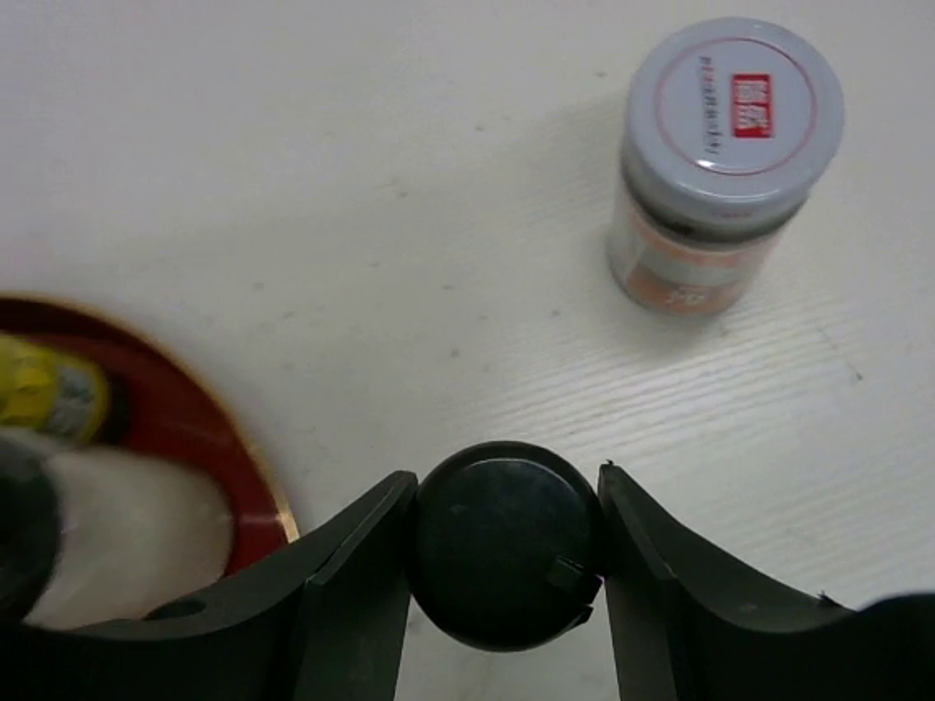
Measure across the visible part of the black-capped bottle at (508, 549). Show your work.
True size ≈ 4.1 cm
Edge pixels: (508, 441), (508, 650)
Size in pixels = 650 − 441 = 209 px
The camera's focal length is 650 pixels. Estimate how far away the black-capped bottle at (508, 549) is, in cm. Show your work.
Distance from the camera = focal length × true size ÷ size in pixels = 650 × 4.1 ÷ 209 = 12.8 cm
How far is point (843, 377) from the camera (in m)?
0.260
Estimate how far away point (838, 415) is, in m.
0.257
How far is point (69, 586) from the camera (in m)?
0.175
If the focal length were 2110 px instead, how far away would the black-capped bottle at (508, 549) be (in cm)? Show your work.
Distance from the camera = focal length × true size ÷ size in pixels = 2110 × 4.1 ÷ 209 = 41.4 cm
